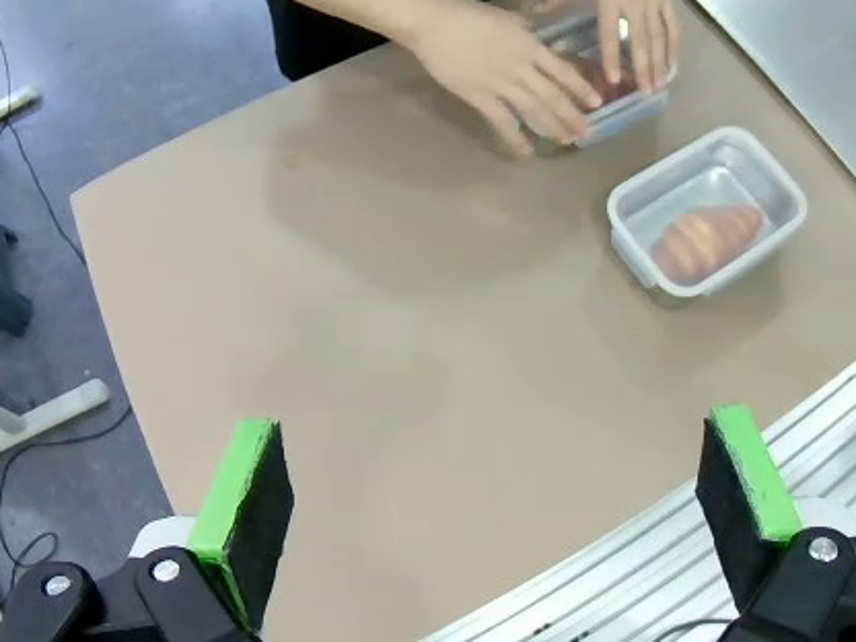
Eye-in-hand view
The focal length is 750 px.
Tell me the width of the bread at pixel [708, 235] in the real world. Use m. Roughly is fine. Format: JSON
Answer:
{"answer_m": 0.06}
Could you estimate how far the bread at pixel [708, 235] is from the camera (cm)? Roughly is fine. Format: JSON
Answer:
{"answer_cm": 71}
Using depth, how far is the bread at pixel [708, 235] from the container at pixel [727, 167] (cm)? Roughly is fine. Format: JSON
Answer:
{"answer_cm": 11}
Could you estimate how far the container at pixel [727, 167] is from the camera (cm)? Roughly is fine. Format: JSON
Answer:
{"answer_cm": 79}
